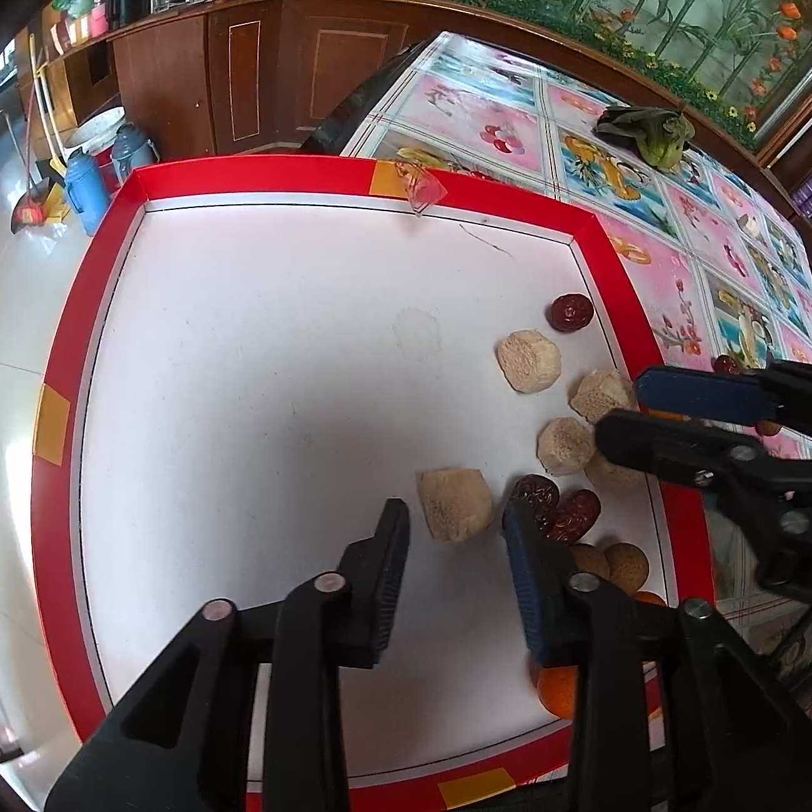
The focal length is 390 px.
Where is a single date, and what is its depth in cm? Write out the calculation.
Pixel: (573, 313)
Edges: (562, 295), (578, 330)
Size in the image = sqrt((578 - 562)^2 + (330 - 295)^2) = 38 px
Real size ≈ 1.9 cm
Depth = focal length * real size / size in the image = 390 * 1.9 / 38 = 19.5 cm
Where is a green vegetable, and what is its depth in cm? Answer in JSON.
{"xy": [660, 135], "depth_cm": 30.4}
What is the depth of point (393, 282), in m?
0.165
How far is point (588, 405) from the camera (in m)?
0.165
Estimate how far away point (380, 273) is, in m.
0.164
